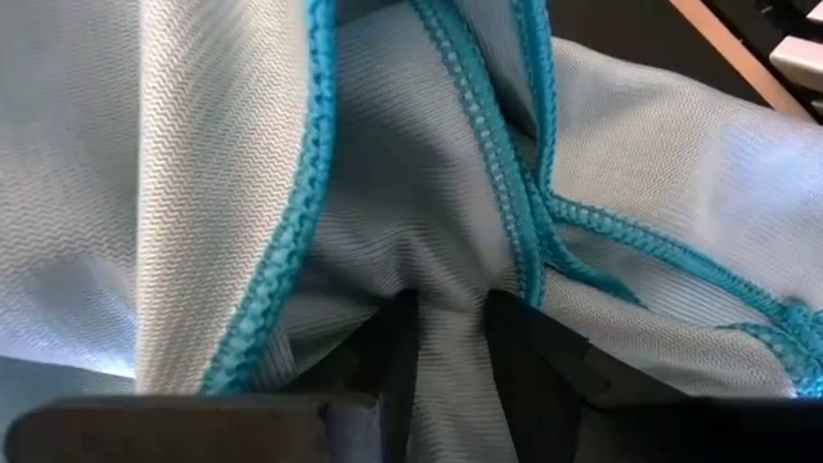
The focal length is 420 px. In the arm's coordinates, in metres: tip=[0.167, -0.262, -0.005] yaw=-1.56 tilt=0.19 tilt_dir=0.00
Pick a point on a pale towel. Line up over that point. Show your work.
Pale towel: pixel (443, 302)
Going straight down, the gripper lands at: (453, 308)
Gap right in the image ≈ -0.003 m
Gap up in the image ≈ 0.003 m
Image right, in the arm's axes = (cos(yaw), sin(yaw)) = (cos(-1.56), sin(-1.56)) = (0.011, -1.000)
Image up, in the arm's axes = (-sin(yaw), cos(yaw)) = (1.000, 0.011)
Move = gap right · image right + gap up · image up = -0.003 · (0.011, -1.000) + 0.003 · (1.000, 0.011) = (0.003, 0.003) m
Target = tip + move = (0.167, -0.262) + (0.003, 0.003) = (0.170, -0.259) m
Distance to move = √(0.003² + 0.003²) = 0.004 m
Lined up before the move (within 0.02 m)? 0.004 < 0.02, so yes
